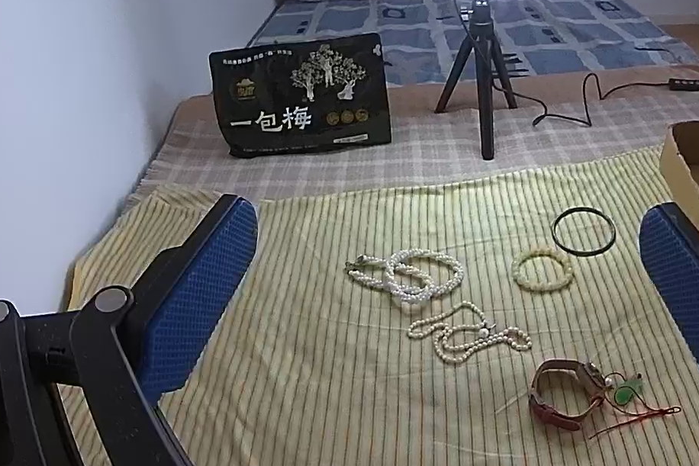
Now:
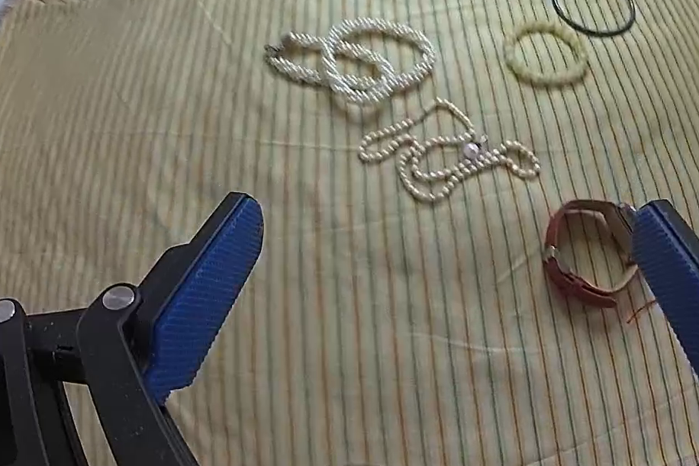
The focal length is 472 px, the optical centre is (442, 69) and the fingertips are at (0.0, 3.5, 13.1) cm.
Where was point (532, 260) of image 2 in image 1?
[521, 400]
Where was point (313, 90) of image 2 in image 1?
[378, 292]
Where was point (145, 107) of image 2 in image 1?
[255, 294]
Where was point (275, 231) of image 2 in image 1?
[346, 374]
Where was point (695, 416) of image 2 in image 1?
out of view
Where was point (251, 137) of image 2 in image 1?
[333, 318]
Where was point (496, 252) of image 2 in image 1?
[496, 395]
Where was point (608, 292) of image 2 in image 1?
[575, 417]
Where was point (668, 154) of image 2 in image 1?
[631, 332]
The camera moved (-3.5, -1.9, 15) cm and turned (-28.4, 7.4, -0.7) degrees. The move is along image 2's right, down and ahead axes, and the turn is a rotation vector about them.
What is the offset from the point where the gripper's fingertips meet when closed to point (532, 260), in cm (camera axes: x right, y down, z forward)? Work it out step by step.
In image 1: (521, 400)
Lens distortion: too large to triangulate
Depth ≈ 23.9 cm
Right of the camera ≈ 4.9 cm
Down from the camera ≈ 10.4 cm
From the fingertips = (right, down, depth) - fingertips = (4.9, 10.4, 23.9) - (0.0, 3.5, 13.1) = (4.9, 6.9, 10.8) cm
Would the fingertips close on that exact spot? no
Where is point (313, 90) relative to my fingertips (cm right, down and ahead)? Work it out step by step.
In image 1: (378, 292)
Lens distortion: too large to triangulate
Depth ≈ 29.6 cm
Right of the camera ≈ -8.4 cm
Down from the camera ≈ 1.3 cm
From the fingertips = (right, down, depth) - fingertips = (-8.4, 1.3, 29.6) - (0.0, 3.5, 13.1) = (-8.4, -2.2, 16.5) cm
Would the fingertips close on that exact spot? no
